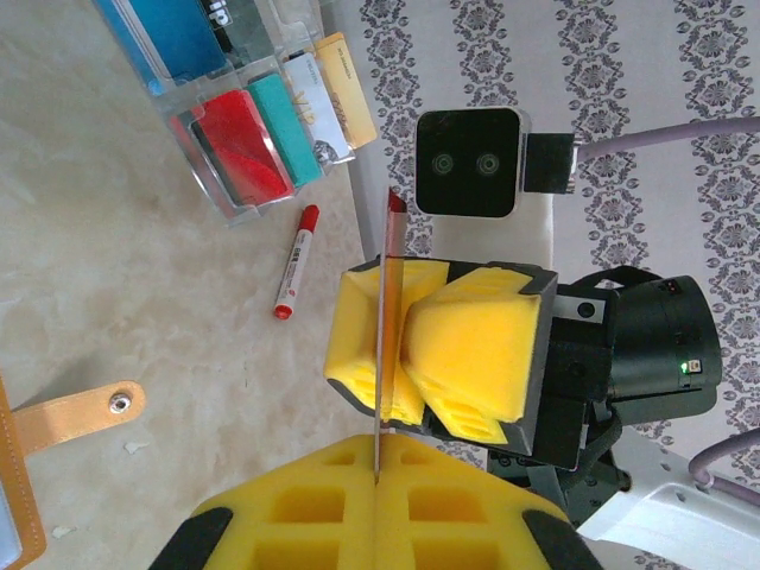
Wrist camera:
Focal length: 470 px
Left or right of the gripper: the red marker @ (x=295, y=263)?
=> My answer: left.
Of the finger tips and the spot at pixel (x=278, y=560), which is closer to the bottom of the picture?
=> The spot at pixel (x=278, y=560) is closer to the bottom edge than the finger tips.
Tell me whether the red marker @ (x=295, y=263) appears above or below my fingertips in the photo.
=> In the photo, the red marker @ (x=295, y=263) is above the fingertips.
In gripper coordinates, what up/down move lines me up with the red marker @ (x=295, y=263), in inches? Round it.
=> Shift 4 inches down.
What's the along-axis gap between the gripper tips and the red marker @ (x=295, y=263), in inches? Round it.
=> That'd be 14 inches.
